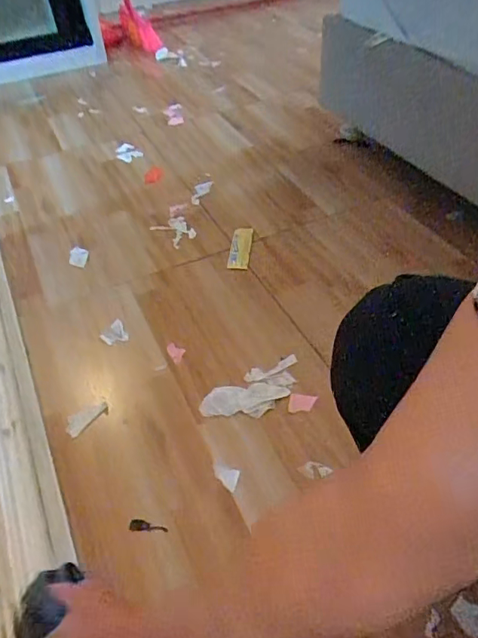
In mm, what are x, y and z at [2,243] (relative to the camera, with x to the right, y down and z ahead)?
(-558, -177, 1190)

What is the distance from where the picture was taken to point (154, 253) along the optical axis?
105.8cm

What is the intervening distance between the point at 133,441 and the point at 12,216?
800 millimetres

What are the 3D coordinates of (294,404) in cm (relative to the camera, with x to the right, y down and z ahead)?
(8.1, 12.5, 73.8)

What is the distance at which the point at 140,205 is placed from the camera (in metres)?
1.24

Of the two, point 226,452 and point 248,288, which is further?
point 248,288

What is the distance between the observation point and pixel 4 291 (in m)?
1.01

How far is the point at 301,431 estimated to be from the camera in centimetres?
70.3

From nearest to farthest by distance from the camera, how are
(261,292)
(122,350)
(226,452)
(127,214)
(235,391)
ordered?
1. (226,452)
2. (235,391)
3. (122,350)
4. (261,292)
5. (127,214)

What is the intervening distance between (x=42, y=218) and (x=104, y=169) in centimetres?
36.8

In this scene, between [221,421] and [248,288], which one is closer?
[221,421]

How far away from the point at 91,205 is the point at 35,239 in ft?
0.55

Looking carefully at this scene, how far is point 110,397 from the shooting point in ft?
2.45

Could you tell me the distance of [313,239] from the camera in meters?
1.00

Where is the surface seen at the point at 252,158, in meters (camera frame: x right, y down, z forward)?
(0.036, -0.440, 1.384)

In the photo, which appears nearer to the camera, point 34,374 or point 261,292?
point 34,374

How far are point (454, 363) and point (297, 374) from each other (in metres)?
0.51

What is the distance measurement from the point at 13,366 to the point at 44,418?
0.462ft

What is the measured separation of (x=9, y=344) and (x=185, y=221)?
49.2 cm

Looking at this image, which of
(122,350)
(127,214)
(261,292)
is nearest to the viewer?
(122,350)

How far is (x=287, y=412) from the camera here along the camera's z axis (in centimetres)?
72.9

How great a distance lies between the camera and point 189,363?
80.1 centimetres

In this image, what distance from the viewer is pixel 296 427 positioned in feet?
2.32
